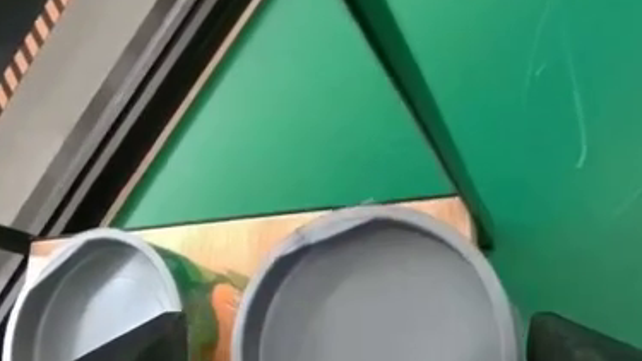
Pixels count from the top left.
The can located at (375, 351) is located 0.007 meters from the end effector's fingertips.
